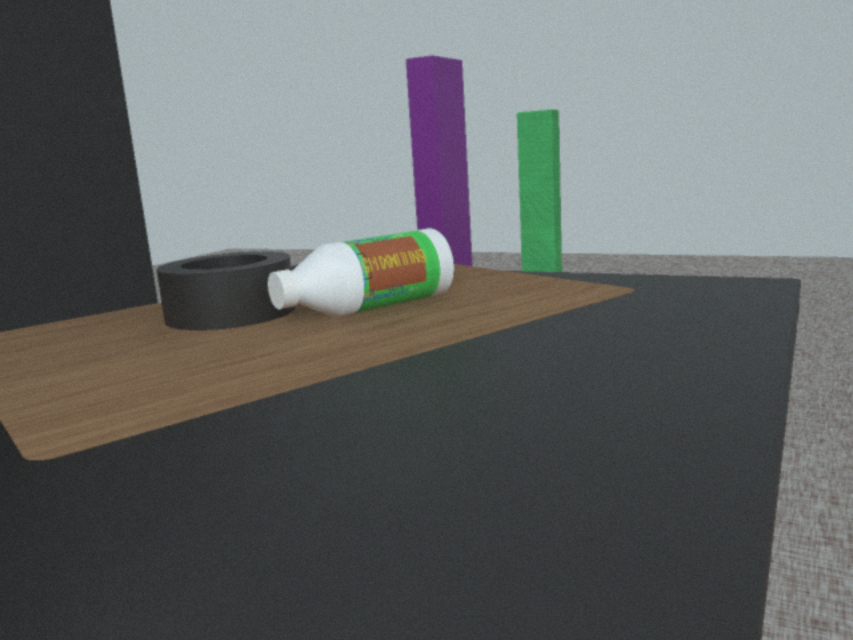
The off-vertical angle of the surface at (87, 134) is 0 degrees.
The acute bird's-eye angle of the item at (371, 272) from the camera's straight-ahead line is 55 degrees.
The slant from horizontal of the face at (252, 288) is 90 degrees.
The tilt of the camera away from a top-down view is 76 degrees.
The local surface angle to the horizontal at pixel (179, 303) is 90 degrees.
